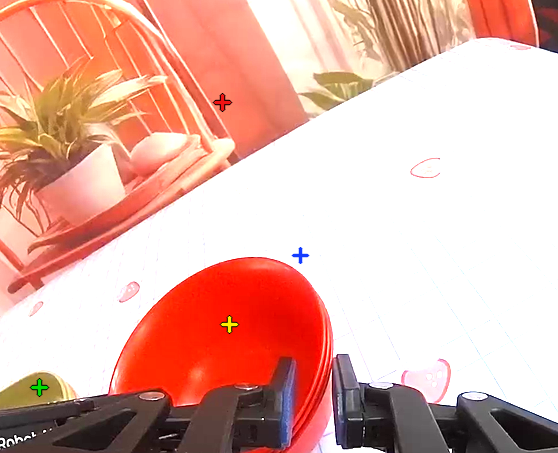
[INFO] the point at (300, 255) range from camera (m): 0.288
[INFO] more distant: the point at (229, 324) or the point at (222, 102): point at (222, 102)
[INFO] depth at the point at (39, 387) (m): 0.261
